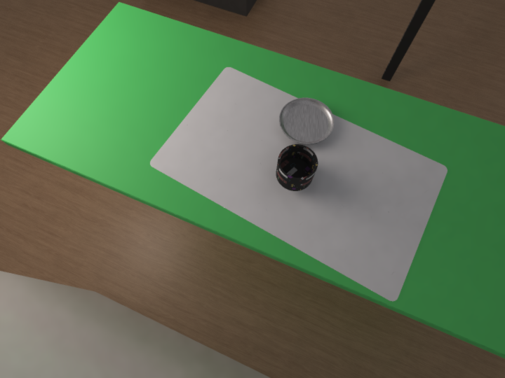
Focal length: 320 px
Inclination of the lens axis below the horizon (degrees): 67°
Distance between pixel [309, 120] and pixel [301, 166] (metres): 0.14 meters
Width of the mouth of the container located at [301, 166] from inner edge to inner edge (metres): 0.08 meters
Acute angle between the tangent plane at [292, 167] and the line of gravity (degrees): 90°
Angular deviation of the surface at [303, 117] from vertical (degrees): 90°
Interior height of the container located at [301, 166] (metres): 0.06 meters
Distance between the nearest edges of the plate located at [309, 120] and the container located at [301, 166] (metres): 0.03 meters
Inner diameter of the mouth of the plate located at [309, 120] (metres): 0.14 meters
